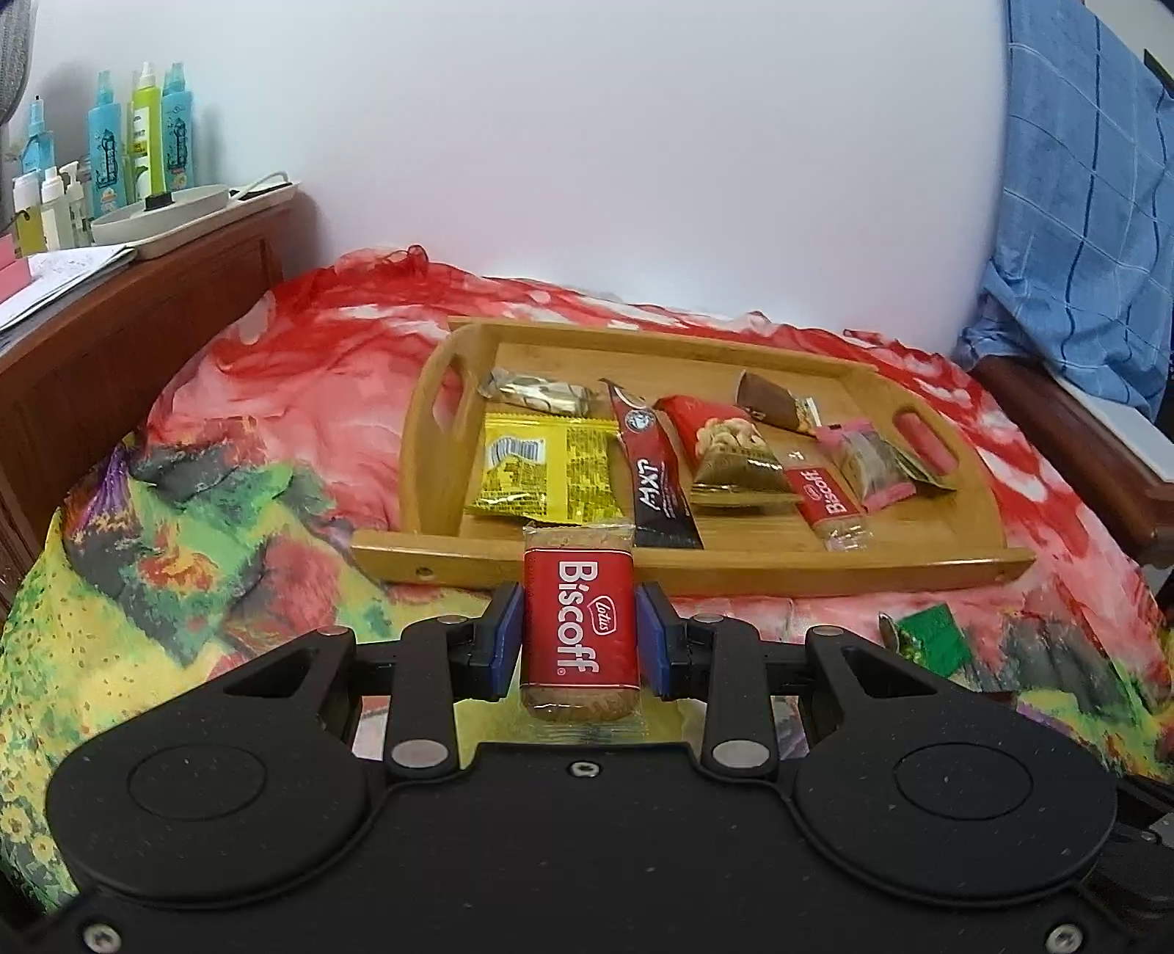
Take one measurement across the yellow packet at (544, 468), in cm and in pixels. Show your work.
Real size ≈ 6.6 cm
Edges: (482, 464), (609, 473)
Size in pixels = √((609 - 482)² + (473 - 464)²) = 127 px
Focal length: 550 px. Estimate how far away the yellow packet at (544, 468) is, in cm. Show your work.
Depth = focal length × real size / size in pixels = 550 × 6.6 / 127 = 28.6 cm
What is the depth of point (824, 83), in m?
0.505
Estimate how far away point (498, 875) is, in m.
0.042
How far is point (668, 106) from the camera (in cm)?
54.3
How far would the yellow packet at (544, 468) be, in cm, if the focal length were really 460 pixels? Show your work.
Depth = focal length × real size / size in pixels = 460 × 6.6 / 127 = 23.9 cm
